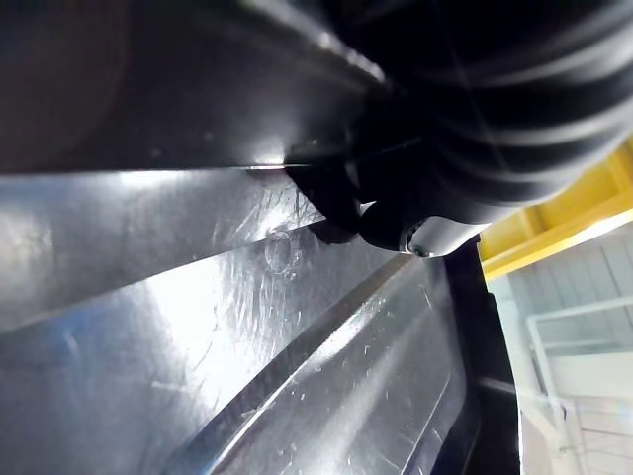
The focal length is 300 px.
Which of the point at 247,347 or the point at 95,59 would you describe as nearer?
the point at 95,59

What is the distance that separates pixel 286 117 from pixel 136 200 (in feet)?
0.150

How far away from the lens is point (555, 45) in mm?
39

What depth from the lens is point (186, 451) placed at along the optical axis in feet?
0.259

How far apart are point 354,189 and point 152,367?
0.306 ft

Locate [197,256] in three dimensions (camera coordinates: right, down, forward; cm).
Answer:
(-3.4, 0.2, 8.1)

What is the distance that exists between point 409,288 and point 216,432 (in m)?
0.118

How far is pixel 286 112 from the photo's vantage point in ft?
0.280

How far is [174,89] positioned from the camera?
0.204ft

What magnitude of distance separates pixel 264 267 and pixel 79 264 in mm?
44

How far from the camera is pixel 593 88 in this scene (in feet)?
0.143

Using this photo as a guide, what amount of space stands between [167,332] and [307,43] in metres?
0.073

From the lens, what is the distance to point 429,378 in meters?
0.170

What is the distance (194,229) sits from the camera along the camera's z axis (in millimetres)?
80

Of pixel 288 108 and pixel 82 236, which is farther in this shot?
pixel 288 108

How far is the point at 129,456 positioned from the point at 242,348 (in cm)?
3.4

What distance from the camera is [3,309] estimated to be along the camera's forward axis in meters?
0.044

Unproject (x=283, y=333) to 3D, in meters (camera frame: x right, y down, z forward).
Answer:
(-0.013, 0.028, 0.098)

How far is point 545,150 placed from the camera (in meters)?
0.056

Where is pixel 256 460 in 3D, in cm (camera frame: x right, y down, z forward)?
(-2.0, 6.5, 9.2)
